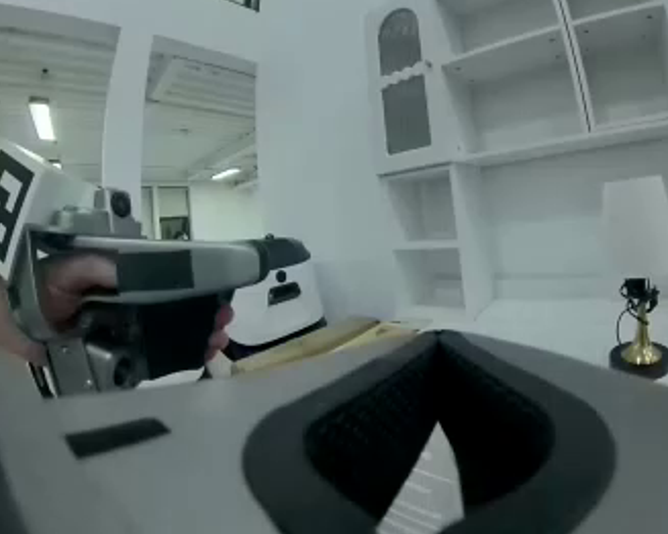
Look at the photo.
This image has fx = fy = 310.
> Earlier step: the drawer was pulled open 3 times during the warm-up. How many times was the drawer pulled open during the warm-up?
The drawer was pulled open 3 times.
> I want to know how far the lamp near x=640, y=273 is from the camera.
Approximately 0.36 metres.
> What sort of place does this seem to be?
It looks like an indoor room with built-in shelving and ceiling lights visible through an opening.
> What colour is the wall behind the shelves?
White
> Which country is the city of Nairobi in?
Nairobi is in Kenya.
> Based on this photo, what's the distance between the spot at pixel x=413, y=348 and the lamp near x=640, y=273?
Approximately 0.54 metres.
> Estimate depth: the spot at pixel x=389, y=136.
Approximately 0.99 metres.
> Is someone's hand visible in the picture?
Yes, part of a hand can be seen holding a device on the left.
